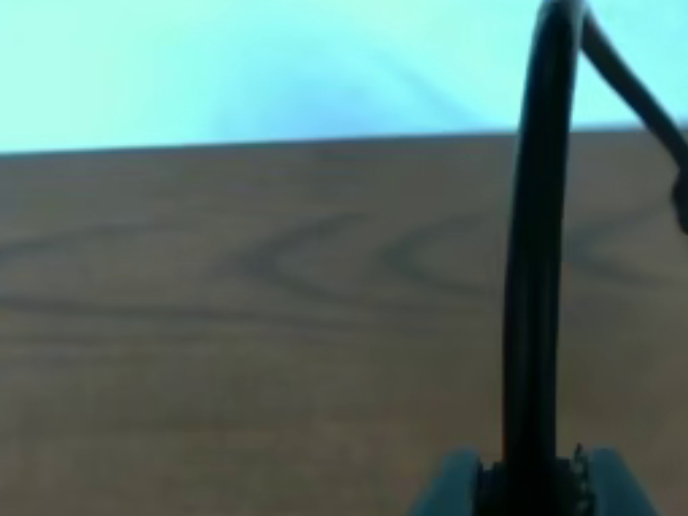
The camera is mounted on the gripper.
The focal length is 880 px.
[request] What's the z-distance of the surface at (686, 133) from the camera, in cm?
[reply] 60.4 centimetres
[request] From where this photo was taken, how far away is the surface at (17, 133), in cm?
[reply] 63.8 centimetres
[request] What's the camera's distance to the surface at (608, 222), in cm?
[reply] 56.8 centimetres
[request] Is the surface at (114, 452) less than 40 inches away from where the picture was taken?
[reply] Yes
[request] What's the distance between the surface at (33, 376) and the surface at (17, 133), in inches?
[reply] 6.9 inches
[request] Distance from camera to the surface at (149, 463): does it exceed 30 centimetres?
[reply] Yes
